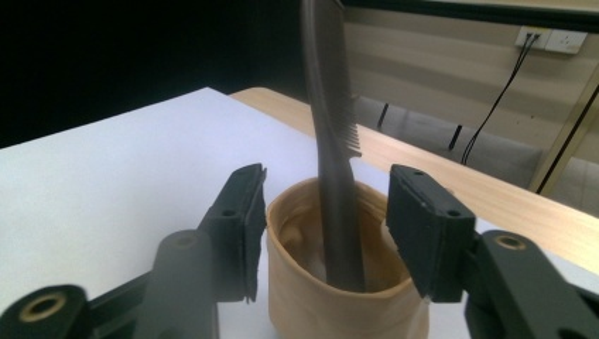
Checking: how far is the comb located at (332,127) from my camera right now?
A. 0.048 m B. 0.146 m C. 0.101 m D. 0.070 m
B.
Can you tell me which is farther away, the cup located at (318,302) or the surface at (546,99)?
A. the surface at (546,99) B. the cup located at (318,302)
A.
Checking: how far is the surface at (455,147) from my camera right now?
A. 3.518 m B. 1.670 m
B.
